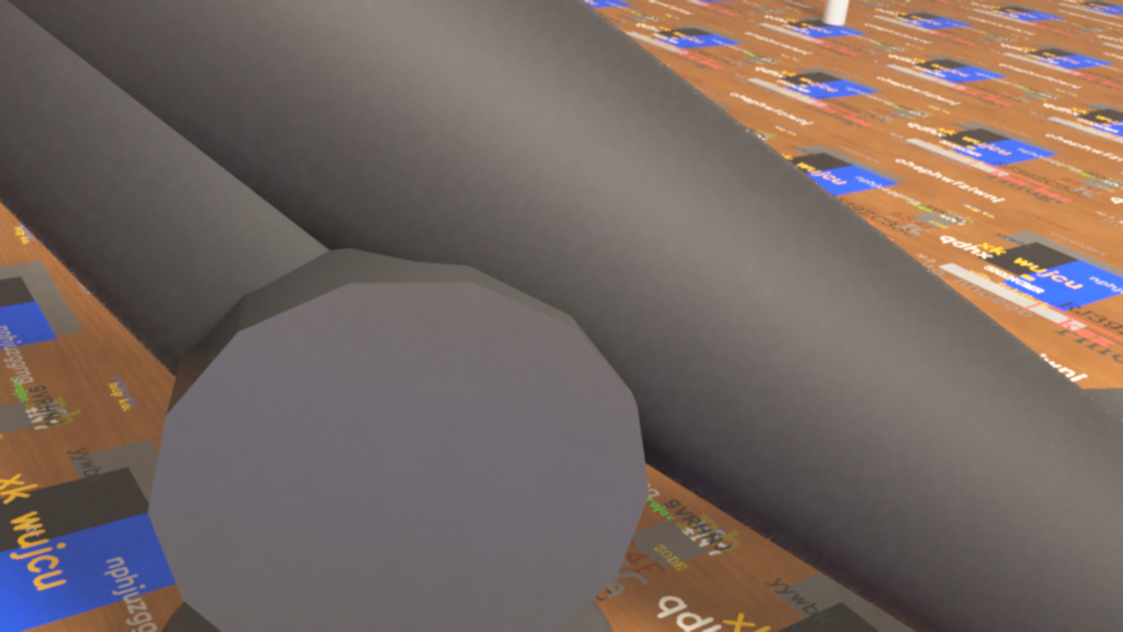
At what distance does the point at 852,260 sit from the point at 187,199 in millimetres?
147

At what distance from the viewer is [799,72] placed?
3.980 ft

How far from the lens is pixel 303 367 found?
0.233 m

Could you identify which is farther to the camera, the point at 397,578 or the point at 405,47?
the point at 397,578

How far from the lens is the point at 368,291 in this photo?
0.228 m

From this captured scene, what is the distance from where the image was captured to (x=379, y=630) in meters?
0.267

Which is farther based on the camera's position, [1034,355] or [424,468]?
[1034,355]

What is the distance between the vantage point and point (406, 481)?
0.250m

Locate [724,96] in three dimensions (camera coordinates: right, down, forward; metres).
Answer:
(0.156, -0.211, 1.100)

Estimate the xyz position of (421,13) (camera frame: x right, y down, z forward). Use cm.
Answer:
(-2.7, -5.8, 22.1)

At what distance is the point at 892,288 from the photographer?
0.883 ft

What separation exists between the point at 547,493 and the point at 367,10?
11.1 cm

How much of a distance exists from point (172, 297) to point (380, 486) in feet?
0.196

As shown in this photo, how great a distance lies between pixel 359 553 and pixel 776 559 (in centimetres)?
24.5

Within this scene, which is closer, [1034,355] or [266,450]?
[266,450]

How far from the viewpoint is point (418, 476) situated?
0.818 ft

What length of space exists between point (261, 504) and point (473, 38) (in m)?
0.108

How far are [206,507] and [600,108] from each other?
11.8 centimetres

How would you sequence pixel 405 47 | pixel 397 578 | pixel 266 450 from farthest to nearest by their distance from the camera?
pixel 397 578 > pixel 266 450 > pixel 405 47

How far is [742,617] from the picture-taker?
42.6 cm

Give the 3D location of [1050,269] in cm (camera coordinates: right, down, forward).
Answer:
(32.7, -3.1, 76.6)

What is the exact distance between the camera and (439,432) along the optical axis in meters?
0.245

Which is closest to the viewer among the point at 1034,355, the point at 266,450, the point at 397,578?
the point at 266,450
